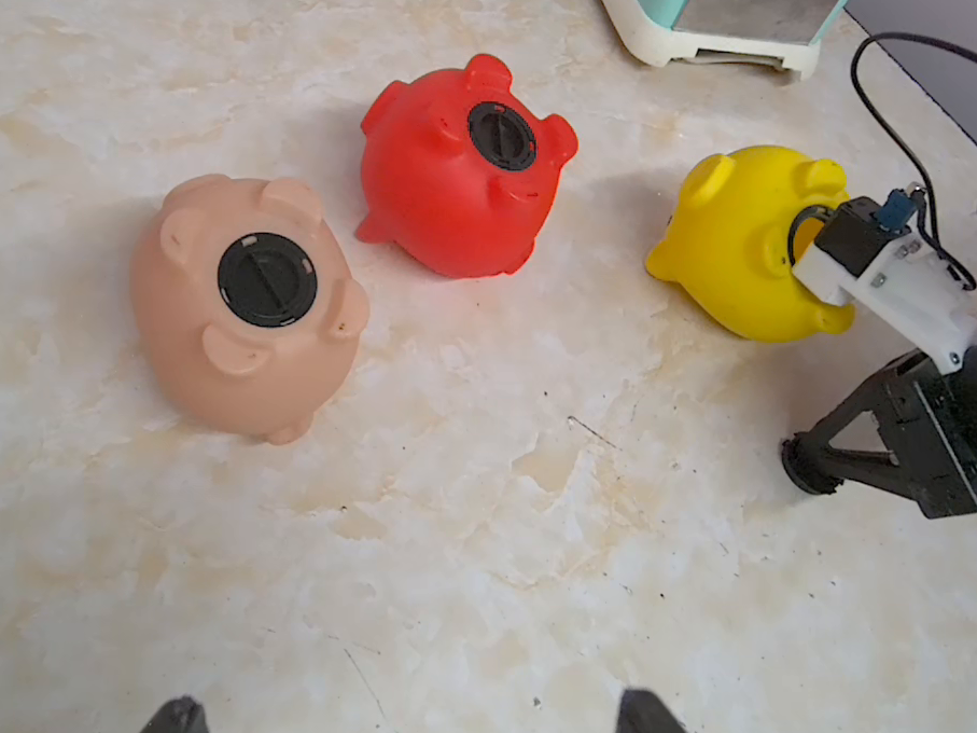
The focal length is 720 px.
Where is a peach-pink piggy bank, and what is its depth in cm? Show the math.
Location: (247, 294)
Edges: (186, 182), (306, 429)
Size in pixels = sqrt((306 - 186)^2 + (429 - 182)^2) = 275 px
Real size: about 12.0 cm
Depth = focal length * real size / size in pixels = 720 * 12.0 / 275 = 31.4 cm
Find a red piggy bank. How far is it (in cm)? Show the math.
Location: (462, 164)
Edges: (363, 120), (552, 204)
Size in pixels = sqrt((552 - 363)^2 + (204 - 120)^2) = 207 px
Real size: about 11.6 cm
Depth = focal length * real size / size in pixels = 720 * 11.6 / 207 = 40.3 cm
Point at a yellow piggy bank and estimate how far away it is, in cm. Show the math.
Location: (721, 254)
Edges: (743, 149), (752, 338)
Size in pixels = sqrt((752 - 743)^2 + (338 - 149)^2) = 189 px
Real size: about 11.2 cm
Depth = focal length * real size / size in pixels = 720 * 11.2 / 189 = 42.7 cm
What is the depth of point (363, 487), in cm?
37.8
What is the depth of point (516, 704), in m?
0.339
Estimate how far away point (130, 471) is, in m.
0.359
